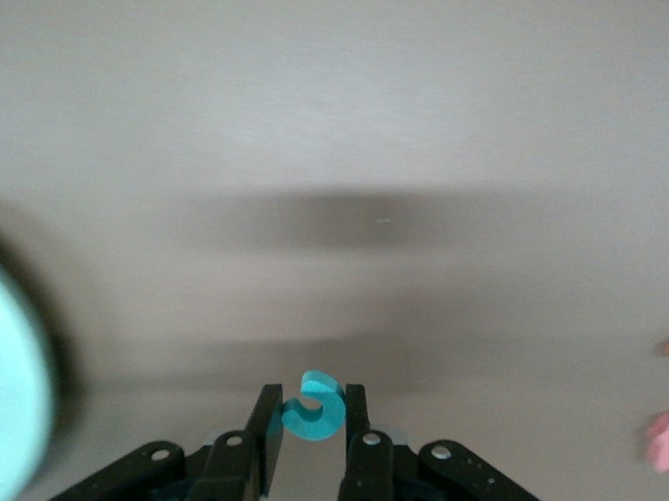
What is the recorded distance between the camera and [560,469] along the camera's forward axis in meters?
0.234

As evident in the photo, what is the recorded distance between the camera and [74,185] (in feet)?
0.672

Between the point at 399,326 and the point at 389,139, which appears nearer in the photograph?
the point at 389,139

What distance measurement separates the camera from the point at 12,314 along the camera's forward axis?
194 millimetres

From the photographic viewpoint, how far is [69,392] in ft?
0.754

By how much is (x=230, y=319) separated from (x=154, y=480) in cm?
12.1

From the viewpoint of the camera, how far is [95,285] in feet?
0.708

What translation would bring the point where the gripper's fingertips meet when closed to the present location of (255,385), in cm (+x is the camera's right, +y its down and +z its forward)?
(-3.6, 1.1, 6.3)

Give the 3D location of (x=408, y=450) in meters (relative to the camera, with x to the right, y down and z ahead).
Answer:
(0.021, 0.058, 0.120)

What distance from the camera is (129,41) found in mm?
190

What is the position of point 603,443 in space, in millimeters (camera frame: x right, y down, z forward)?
(152, 108, 229)

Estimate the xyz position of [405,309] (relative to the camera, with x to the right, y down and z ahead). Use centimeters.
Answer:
(3.6, 2.9, 21.5)

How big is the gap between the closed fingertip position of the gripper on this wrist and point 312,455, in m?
0.091

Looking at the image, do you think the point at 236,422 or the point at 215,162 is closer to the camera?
the point at 215,162

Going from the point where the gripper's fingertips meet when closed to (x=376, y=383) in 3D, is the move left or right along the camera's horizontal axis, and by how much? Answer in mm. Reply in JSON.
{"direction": "right", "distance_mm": 32}

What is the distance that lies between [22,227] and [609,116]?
30.0 cm

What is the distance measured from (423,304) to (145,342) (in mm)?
153

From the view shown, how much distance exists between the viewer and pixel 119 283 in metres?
0.215

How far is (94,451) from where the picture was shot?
238mm

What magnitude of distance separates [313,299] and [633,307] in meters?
0.169

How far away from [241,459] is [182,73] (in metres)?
0.172

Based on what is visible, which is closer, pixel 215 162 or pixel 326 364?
pixel 215 162

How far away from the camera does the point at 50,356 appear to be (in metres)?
0.225

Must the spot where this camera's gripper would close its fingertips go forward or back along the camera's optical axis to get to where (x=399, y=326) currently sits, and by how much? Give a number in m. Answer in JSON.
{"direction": "forward", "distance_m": 0.053}

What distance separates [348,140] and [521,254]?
0.105 m
